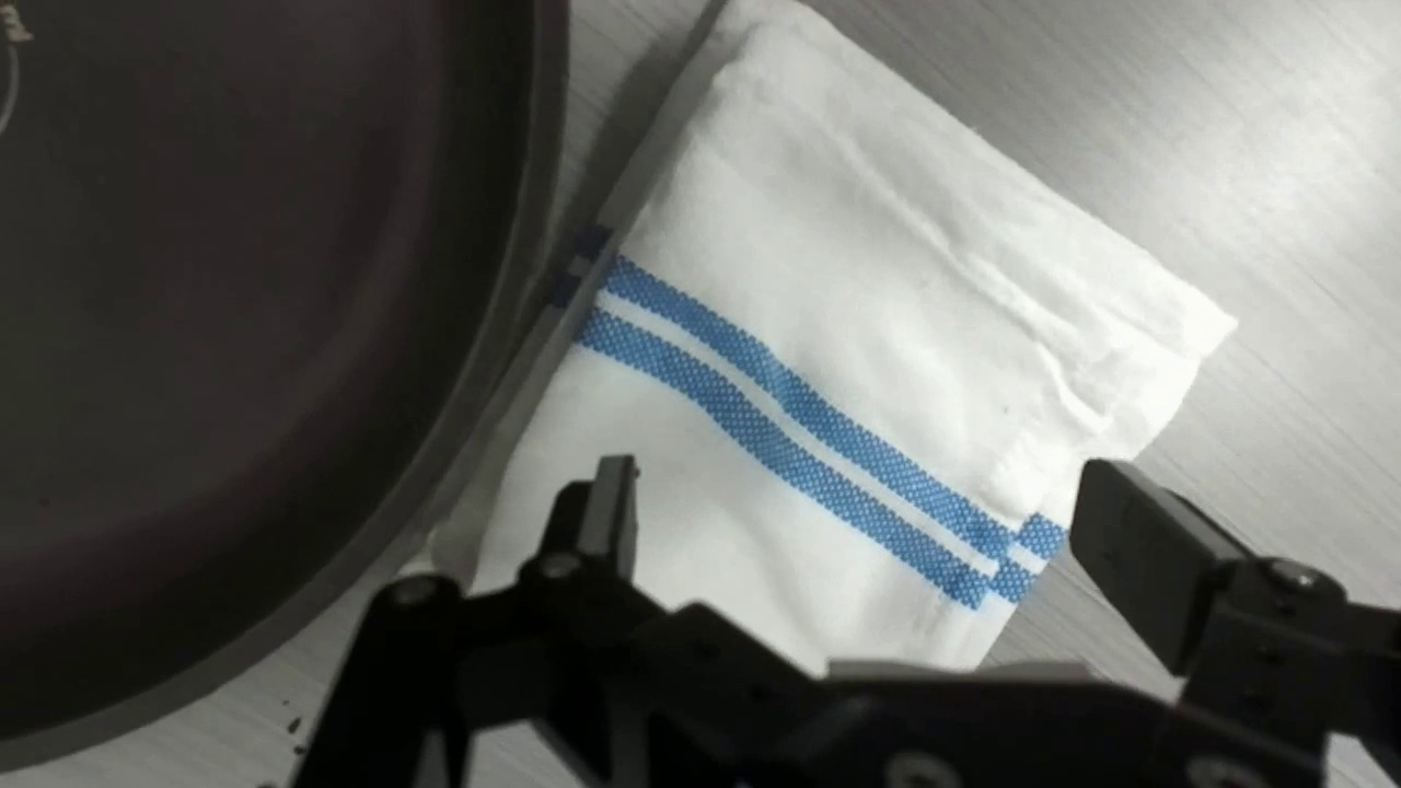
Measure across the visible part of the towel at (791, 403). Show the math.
Real span ≈ 15.8 cm
Edge pixels: (578, 256), (1037, 573)
Span in pixels = √((1037 - 578)² + (573 - 256)²) = 558 px
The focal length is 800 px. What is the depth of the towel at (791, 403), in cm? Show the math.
Distance from the camera = focal length × real span / span in pixels = 800 × 15.8 / 558 = 22.7 cm
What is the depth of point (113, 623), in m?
0.201
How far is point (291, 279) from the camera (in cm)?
20.9
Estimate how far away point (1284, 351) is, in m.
0.227
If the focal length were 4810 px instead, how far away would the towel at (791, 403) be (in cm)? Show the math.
Distance from the camera = focal length × real span / span in pixels = 4810 × 15.8 / 558 = 136.2 cm
